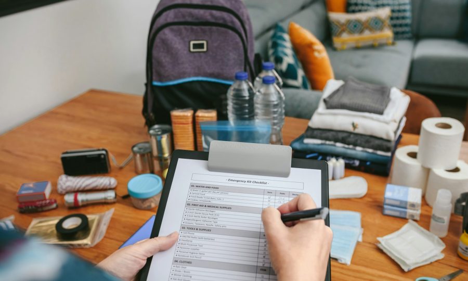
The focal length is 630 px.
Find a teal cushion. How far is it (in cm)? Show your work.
Location: (286, 60)
Opposite edges: (274, 27), (298, 88)
Size in the image = √((298 - 274)² + (88 - 27)²) = 66 px
Actual size ≈ 35.1 cm
Depth = focal length · actual size / size in the image = 630 · 35.1 / 66 = 335.0 cm
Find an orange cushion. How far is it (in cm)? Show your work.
Location: (311, 56)
Opposite edges: (291, 22), (324, 86)
Size in the image = √((324 - 291)² + (86 - 22)²) = 72 px
Actual size ≈ 41.0 cm
Depth = focal length · actual size / size in the image = 630 · 41.0 / 72 = 358.8 cm
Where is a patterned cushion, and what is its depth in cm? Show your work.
Location: (361, 28)
Opposite edges: (331, 30), (391, 26)
Size in the image = √((391 - 331)² + (30 - 26)²) = 60 px
Actual size ≈ 42.1 cm
Depth = focal length · actual size / size in the image = 630 · 42.1 / 60 = 442.1 cm
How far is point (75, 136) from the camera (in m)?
2.54
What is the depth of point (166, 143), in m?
2.27
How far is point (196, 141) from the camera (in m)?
2.32
